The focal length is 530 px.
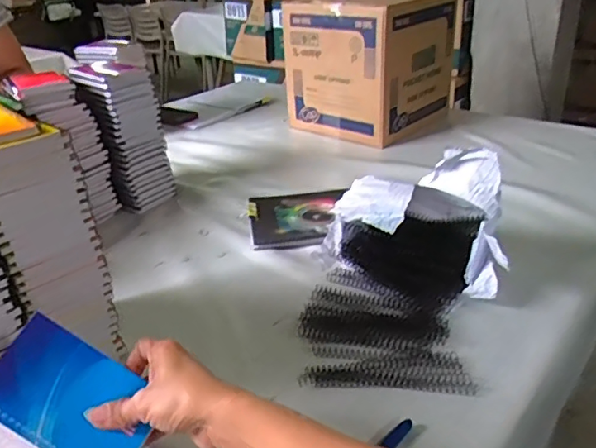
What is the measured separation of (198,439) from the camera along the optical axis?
37.1 centimetres

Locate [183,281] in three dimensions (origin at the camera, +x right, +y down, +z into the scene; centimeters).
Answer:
(-15.8, 7.9, 73.2)

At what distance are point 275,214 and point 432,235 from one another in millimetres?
259

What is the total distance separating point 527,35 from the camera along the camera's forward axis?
4.746 feet

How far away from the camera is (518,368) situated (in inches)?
21.59

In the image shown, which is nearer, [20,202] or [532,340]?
[20,202]

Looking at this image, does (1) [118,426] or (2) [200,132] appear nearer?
(1) [118,426]

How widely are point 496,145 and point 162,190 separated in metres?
0.669

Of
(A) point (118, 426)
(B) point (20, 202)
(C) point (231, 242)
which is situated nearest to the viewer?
(A) point (118, 426)

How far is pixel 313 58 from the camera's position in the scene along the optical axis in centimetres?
110.6

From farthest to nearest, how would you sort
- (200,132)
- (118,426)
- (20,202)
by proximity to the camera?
(200,132), (20,202), (118,426)

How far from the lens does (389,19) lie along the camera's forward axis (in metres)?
0.975

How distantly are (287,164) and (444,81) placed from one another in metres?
0.409

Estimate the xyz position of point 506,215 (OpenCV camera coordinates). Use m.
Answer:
(0.346, -0.015, 0.899)

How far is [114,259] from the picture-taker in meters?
0.793

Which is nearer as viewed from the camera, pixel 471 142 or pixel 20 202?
pixel 20 202

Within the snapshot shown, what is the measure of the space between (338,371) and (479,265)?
0.214 m

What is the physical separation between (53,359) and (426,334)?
1.240 ft

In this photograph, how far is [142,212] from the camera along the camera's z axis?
3.011 ft

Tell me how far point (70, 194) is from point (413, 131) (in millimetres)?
924

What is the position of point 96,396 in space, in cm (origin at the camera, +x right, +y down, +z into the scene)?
(-15.1, 12.9, 39.8)

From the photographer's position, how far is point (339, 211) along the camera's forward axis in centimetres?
67.6

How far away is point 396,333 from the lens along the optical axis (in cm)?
59.5
